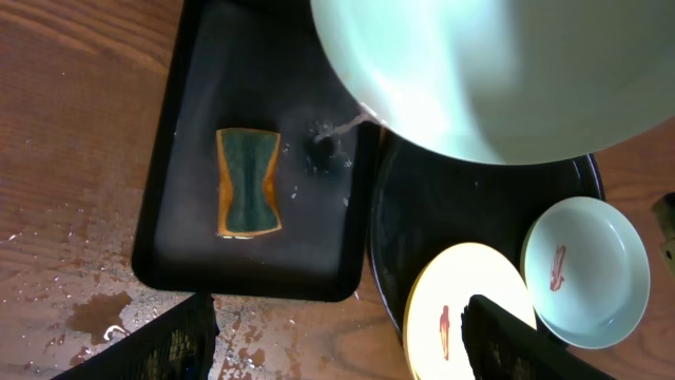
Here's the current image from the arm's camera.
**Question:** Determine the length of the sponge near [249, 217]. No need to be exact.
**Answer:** About 9 centimeters.

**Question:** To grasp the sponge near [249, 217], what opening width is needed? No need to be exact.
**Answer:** About 4 centimeters.

